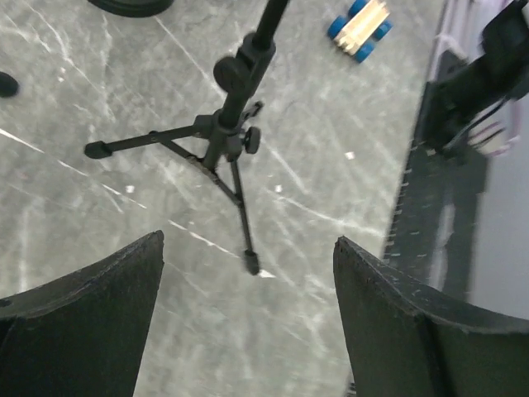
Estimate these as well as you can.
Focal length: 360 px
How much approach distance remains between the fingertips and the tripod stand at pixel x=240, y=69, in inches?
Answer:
~3.6 inches
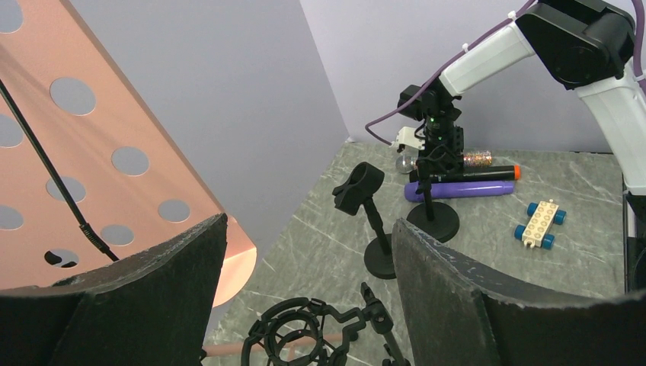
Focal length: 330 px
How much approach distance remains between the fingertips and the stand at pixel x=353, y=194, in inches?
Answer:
~10.5 inches
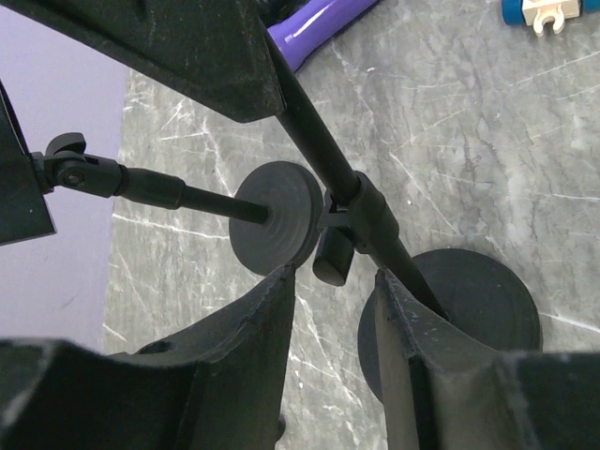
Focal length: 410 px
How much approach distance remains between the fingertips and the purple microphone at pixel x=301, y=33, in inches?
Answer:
~11.4 inches
